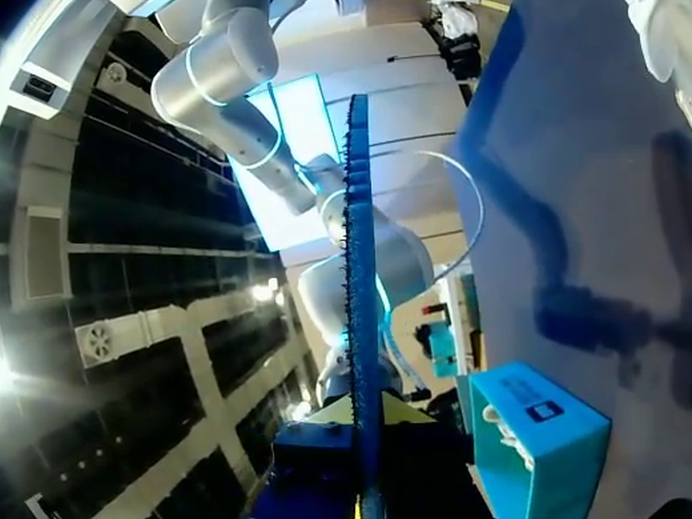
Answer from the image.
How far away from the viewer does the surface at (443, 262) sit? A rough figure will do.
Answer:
2.2 m
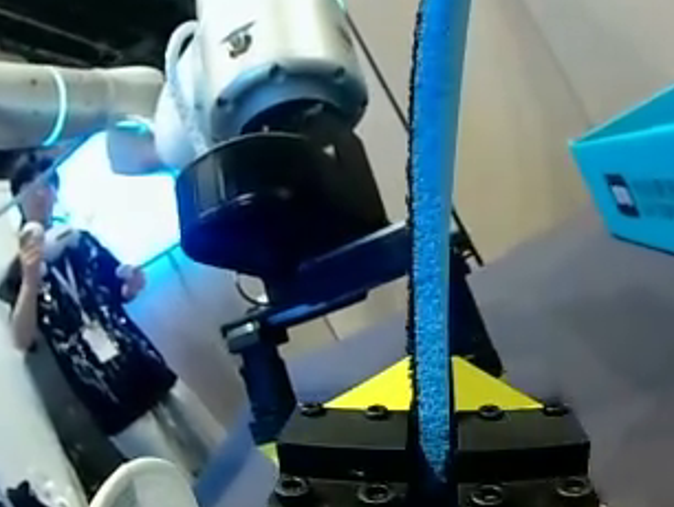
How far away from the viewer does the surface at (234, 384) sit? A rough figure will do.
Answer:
2.0 m
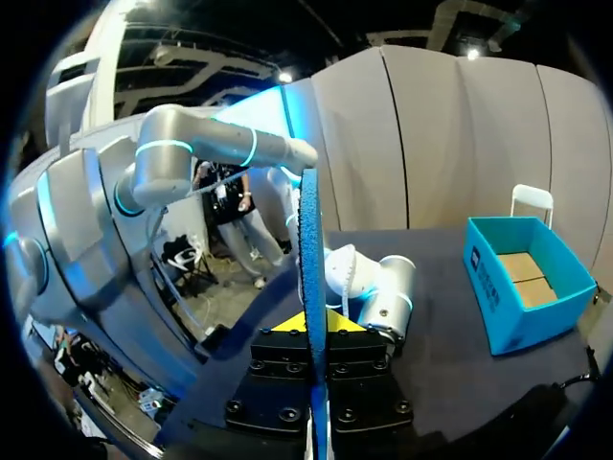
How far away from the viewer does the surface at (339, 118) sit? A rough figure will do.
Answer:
1.5 m
